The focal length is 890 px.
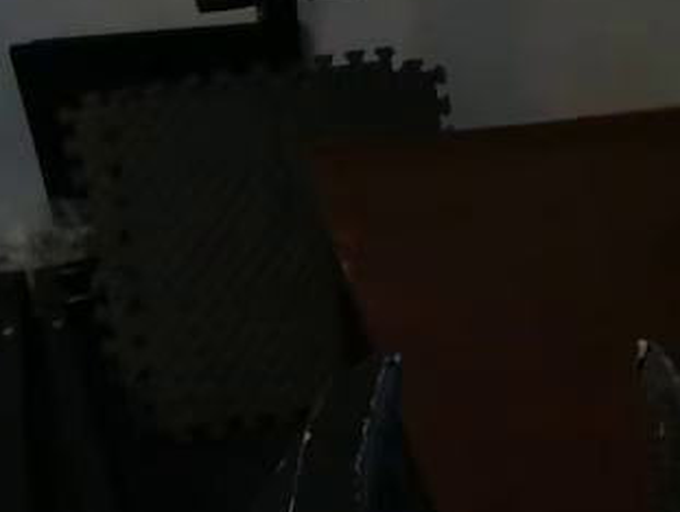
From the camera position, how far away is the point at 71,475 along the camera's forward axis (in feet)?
3.43

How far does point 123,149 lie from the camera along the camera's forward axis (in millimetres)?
1236

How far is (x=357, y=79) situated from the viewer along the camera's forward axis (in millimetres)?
1263

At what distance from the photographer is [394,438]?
95 mm

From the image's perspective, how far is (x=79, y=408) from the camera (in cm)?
112.4

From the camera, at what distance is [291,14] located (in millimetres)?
1259

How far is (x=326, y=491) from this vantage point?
8.3 centimetres

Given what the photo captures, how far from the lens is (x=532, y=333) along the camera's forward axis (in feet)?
1.36

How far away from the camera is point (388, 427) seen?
0.09 m
